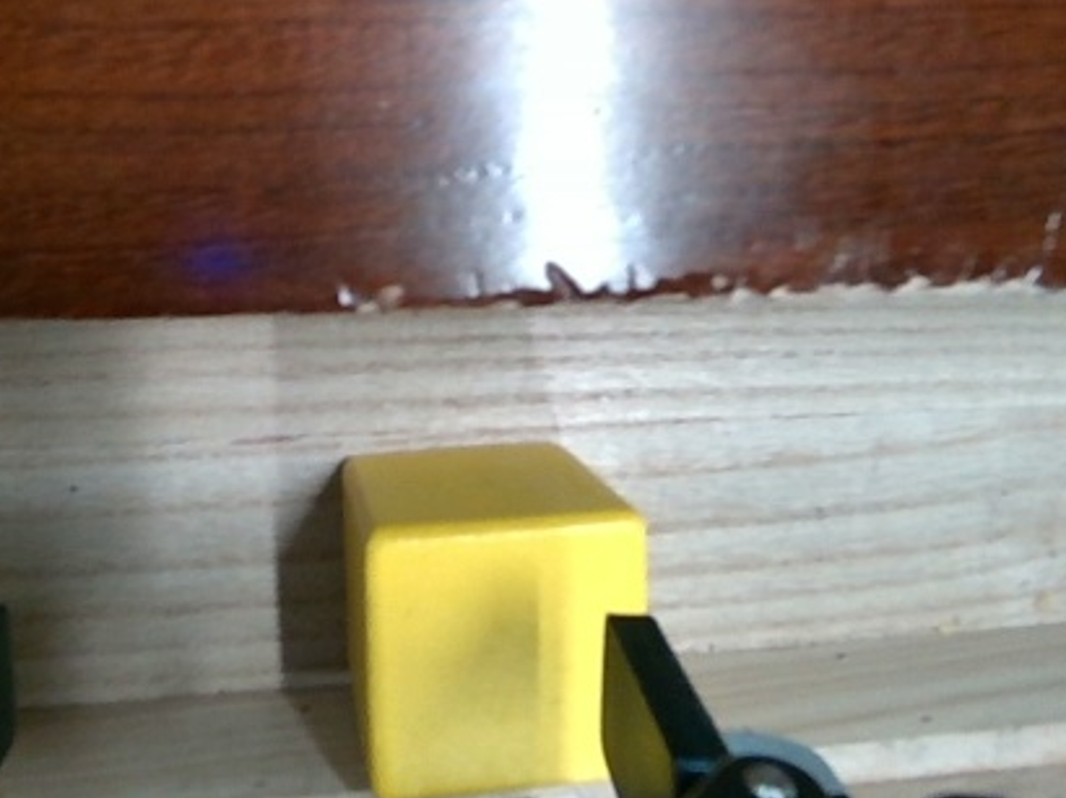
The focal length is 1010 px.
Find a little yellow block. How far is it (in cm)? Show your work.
Position in the image: (495, 554)
Edge pixels: (487, 449), (511, 788)
Span in the image = sqrt((511 - 487)**2 + (788 - 449)**2) = 340 px
Actual span ~ 6.3 cm
Distance from the camera = focal length * actual span / span in the image = 1010 * 6.3 / 340 = 18.7 cm
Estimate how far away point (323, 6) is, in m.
0.122
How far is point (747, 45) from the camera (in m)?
0.128
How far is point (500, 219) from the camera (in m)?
0.126
